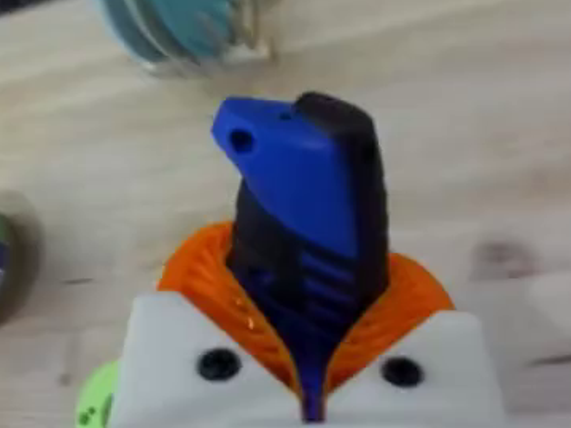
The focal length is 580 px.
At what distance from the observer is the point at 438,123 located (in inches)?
18.66

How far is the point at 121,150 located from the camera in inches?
22.10

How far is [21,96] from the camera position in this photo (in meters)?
0.620

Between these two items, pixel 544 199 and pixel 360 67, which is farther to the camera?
pixel 360 67

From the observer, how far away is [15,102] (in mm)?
620

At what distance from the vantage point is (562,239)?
0.421 meters

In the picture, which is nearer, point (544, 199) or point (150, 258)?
point (544, 199)

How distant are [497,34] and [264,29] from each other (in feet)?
0.678

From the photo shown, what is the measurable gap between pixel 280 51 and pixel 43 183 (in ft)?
0.872

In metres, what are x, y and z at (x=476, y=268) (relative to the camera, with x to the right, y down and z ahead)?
(0.143, 0.041, 0.434)

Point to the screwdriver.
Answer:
(307, 207)

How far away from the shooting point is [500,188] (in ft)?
1.458

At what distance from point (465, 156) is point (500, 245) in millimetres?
76

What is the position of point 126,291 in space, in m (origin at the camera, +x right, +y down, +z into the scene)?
(-0.140, 0.069, 0.516)

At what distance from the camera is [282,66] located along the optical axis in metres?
0.533

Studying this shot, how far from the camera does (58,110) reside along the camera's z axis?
1.967 ft
